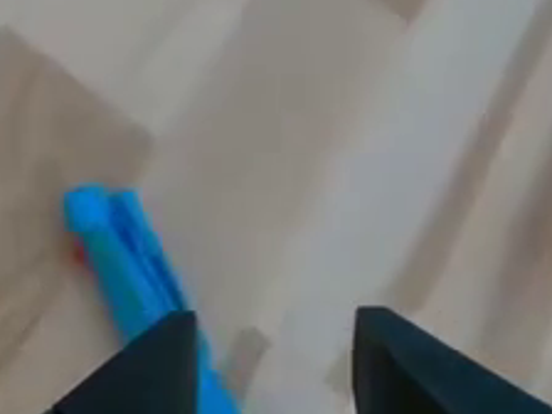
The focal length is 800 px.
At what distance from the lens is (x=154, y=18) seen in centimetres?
19.8

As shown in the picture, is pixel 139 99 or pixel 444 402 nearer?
pixel 444 402

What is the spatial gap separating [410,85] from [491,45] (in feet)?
0.11

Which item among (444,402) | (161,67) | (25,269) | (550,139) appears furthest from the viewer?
(550,139)

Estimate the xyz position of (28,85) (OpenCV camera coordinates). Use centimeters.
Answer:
(-5.8, -2.8, 18.1)

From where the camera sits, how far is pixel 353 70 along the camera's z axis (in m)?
0.22

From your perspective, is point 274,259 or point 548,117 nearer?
point 274,259

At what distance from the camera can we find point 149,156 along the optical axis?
7.59 inches

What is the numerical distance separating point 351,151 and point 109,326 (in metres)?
0.08

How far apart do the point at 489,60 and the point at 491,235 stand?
0.05 metres

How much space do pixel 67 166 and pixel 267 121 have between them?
0.05 metres

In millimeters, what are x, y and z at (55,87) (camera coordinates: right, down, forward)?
(-52, -28, 184)

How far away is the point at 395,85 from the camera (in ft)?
0.75

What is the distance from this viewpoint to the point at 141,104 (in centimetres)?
19.3

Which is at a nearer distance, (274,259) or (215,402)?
(215,402)

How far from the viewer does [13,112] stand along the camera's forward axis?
0.588 ft

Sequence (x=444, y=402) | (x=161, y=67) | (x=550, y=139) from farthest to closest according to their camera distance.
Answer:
(x=550, y=139)
(x=161, y=67)
(x=444, y=402)

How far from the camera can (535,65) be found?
0.25m

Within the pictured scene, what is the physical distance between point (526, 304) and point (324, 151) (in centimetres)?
7.8

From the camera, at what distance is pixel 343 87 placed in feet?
0.72

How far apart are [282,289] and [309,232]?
0.056ft

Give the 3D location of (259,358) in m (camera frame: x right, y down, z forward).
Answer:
(-0.004, 0.038, 0.200)

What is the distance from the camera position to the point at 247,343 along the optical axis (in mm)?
198
